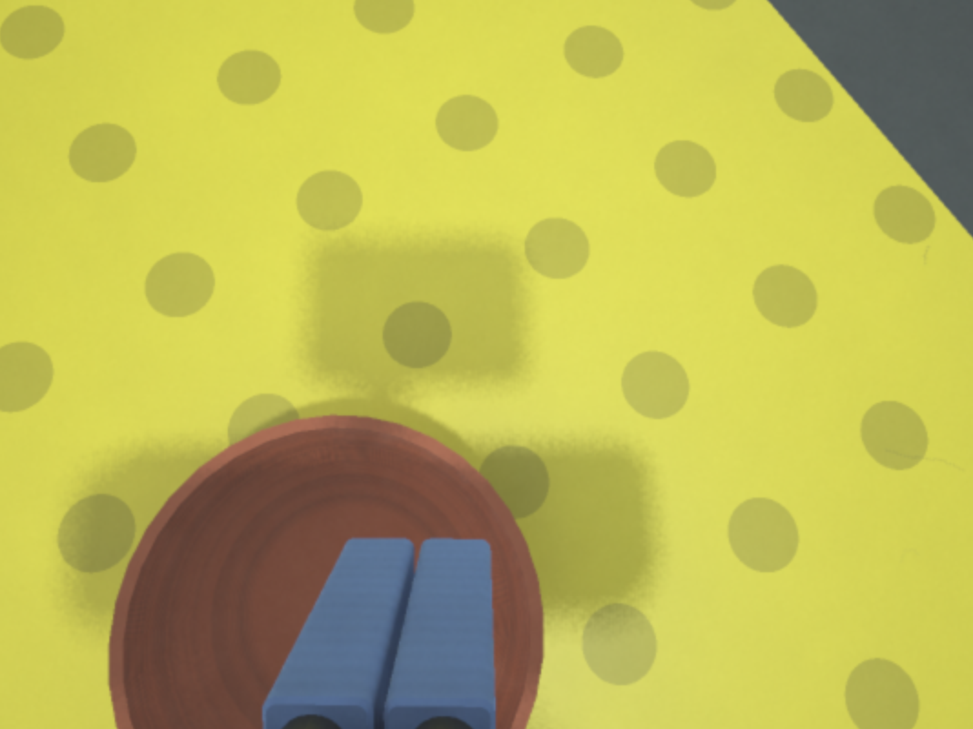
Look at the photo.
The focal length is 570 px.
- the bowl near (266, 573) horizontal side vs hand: left
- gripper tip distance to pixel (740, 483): 0.113m
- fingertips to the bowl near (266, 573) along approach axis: 0.056m
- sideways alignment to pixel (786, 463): right by 0.099m
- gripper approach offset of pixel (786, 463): 0.077m
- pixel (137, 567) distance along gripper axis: 0.033m
